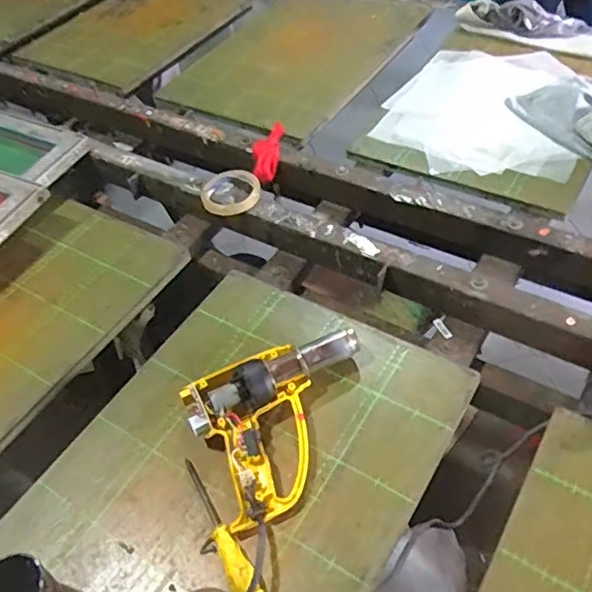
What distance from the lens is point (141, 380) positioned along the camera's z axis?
784 mm

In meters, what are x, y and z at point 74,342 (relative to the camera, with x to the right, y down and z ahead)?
(-0.315, 0.066, 0.829)

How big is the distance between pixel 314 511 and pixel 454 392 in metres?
0.226

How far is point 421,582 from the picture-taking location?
1.103 metres

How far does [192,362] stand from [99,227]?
357 millimetres

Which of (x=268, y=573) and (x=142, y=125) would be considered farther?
(x=142, y=125)

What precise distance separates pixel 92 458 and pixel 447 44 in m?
1.174

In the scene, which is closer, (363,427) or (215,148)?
(363,427)

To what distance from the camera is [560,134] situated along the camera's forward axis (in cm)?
102.6

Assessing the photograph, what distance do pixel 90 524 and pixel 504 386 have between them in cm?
54.4

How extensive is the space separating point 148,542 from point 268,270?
42.5 cm

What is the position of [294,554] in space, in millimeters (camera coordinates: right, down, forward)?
(-2, 277, 625)

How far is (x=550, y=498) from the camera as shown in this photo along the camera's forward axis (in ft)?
2.077

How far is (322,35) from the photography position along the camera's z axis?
1359 mm

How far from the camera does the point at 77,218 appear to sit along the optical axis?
102.1 centimetres

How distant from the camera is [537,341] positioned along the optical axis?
76.4 centimetres

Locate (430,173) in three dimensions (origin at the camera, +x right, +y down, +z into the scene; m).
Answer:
(0.235, -0.214, 1.019)

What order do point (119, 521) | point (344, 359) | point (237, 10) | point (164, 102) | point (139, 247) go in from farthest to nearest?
point (237, 10), point (164, 102), point (139, 247), point (344, 359), point (119, 521)

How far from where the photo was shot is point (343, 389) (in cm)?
74.7

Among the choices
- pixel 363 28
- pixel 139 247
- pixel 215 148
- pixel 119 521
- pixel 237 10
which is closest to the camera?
pixel 119 521

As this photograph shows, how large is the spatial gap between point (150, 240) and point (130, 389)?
0.301 m

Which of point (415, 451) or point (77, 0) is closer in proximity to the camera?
point (415, 451)

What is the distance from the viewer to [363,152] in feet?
3.511
